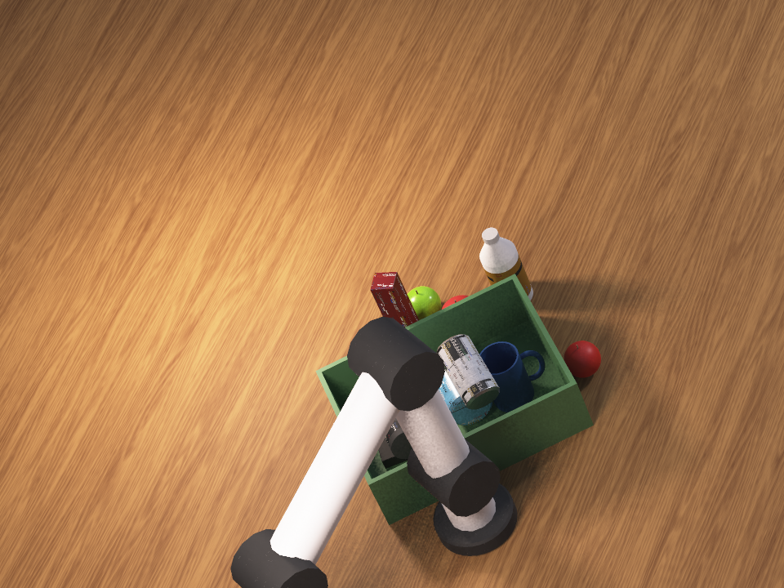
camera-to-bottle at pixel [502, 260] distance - 4.90 m.
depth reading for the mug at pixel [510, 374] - 4.76 m.
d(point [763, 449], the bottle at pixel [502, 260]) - 0.61 m.
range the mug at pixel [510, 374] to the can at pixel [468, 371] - 0.09 m.
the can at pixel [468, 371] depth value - 4.71 m.
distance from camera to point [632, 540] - 4.57 m.
